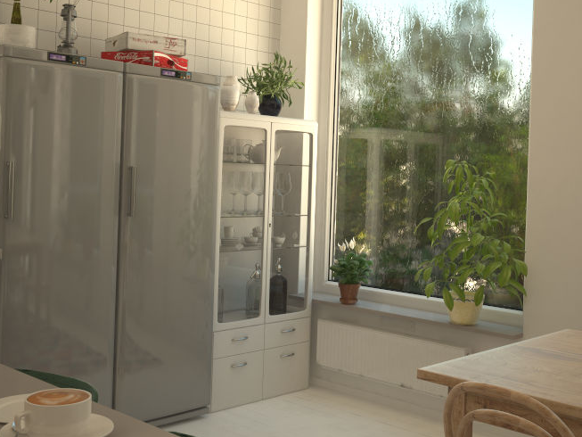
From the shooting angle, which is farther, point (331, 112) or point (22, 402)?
point (331, 112)

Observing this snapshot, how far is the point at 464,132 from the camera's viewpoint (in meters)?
4.26

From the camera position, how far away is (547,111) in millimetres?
3724

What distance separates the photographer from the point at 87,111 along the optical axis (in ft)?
11.6

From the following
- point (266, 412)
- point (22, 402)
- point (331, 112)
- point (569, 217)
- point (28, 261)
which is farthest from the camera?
point (331, 112)

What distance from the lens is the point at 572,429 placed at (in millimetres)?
1845

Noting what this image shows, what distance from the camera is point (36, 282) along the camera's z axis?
11.2ft

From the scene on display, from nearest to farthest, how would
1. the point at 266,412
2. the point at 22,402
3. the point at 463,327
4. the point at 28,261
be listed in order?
1. the point at 22,402
2. the point at 28,261
3. the point at 463,327
4. the point at 266,412

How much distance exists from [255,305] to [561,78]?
79.2 inches

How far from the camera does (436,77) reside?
4.39 m

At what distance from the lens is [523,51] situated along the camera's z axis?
4.00m

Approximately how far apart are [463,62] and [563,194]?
1.00 m

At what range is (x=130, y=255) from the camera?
3751 mm

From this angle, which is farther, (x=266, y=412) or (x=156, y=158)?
(x=266, y=412)

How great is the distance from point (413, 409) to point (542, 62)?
196 centimetres

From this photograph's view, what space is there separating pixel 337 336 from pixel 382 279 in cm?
43

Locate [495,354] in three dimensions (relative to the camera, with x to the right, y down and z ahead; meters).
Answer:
(0.61, 0.40, 2.33)

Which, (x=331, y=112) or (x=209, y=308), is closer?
(x=209, y=308)

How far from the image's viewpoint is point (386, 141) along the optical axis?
4650mm

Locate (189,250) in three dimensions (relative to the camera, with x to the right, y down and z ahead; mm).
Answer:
(-504, 156, 3985)

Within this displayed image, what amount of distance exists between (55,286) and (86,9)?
1.49 m

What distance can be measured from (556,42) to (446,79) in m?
0.78

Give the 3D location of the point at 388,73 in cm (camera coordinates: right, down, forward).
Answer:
(58, -86, 463)
